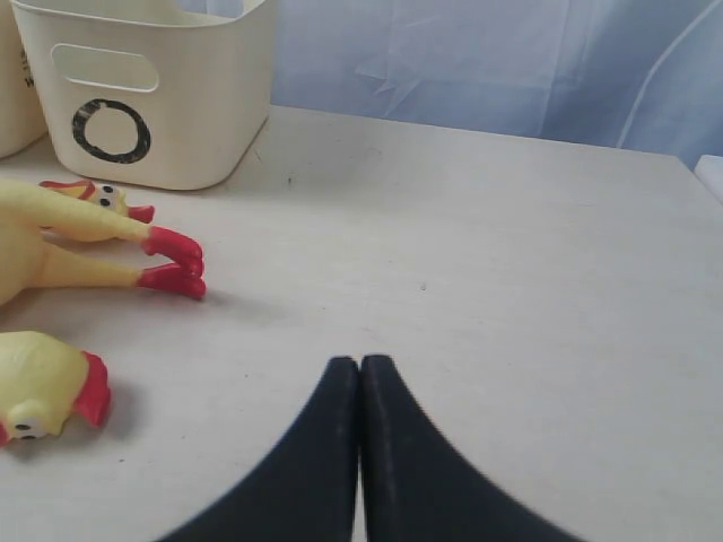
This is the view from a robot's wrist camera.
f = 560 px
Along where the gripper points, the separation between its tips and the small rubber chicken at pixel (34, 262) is 9.0 in.
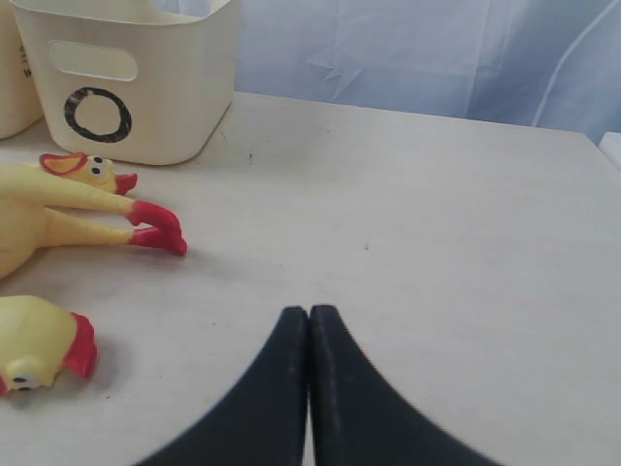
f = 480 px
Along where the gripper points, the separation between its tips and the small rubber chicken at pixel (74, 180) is 10.9 in.
